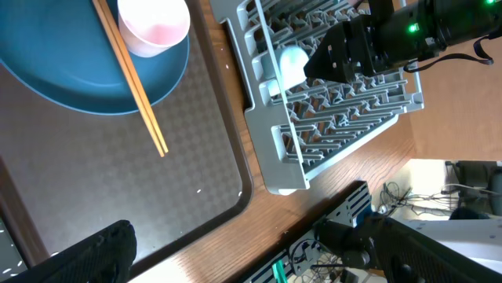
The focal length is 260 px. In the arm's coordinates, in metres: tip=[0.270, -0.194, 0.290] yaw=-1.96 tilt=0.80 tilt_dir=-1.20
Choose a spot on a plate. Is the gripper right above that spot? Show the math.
Plate: pixel (56, 51)
Spot straight below the gripper: (116, 177)
Offset right in the picture ≈ -0.069 m
Offset up in the picture ≈ 0.150 m
Picture right, in the arm's axes = (cos(yaw), sin(yaw)) = (cos(-1.96), sin(-1.96)) = (-0.379, -0.925)
Picture up, in the arm's axes = (-sin(yaw), cos(yaw)) = (0.925, -0.379)
Move = offset right · picture right + offset up · picture up = -0.069 · (-0.379, -0.925) + 0.150 · (0.925, -0.379) = (0.165, 0.007) m
Target = tip + move = (0.270, -0.194) + (0.165, 0.007) = (0.435, -0.187) m
Distance to move = √(0.165² + 0.007²) = 0.165 m
Lined up (within 0.02 m)? 0.165 ≥ 0.02, so no
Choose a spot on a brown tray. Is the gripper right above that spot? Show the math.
Brown tray: pixel (88, 178)
Spot straight below the gripper: (116, 177)
Offset right in the picture ≈ -0.031 m
Offset up in the picture ≈ 0.000 m
Picture right, in the arm's axes = (cos(yaw), sin(yaw)) = (cos(-1.96), sin(-1.96)) = (-0.379, -0.925)
Picture up, in the arm's axes = (-sin(yaw), cos(yaw)) = (0.925, -0.379)
Move = offset right · picture right + offset up · picture up = -0.031 · (-0.379, -0.925) + 0.000 · (0.925, -0.379) = (0.012, 0.029) m
Target = tip + move = (0.270, -0.194) + (0.012, 0.029) = (0.282, -0.165) m
Distance to move = √(0.012² + 0.029²) = 0.031 m
Lined up (within 0.02 m)? 0.031 ≥ 0.02, so no
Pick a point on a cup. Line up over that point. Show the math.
Cup: pixel (154, 20)
Spot straight below the gripper: (116, 177)
Offset right in the picture ≈ 0.021 m
Offset up in the picture ≈ 0.185 m
Picture right, in the arm's axes = (cos(yaw), sin(yaw)) = (cos(-1.96), sin(-1.96)) = (-0.379, -0.925)
Picture up, in the arm's axes = (-sin(yaw), cos(yaw)) = (0.925, -0.379)
Move = offset right · picture right + offset up · picture up = 0.021 · (-0.379, -0.925) + 0.185 · (0.925, -0.379) = (0.163, -0.090) m
Target = tip + move = (0.270, -0.194) + (0.163, -0.090) = (0.433, -0.284) m
Distance to move = √(0.163² + (-0.090)²) = 0.186 m
Lined up already (within 0.02 m)? 0.186 ≥ 0.02, so no
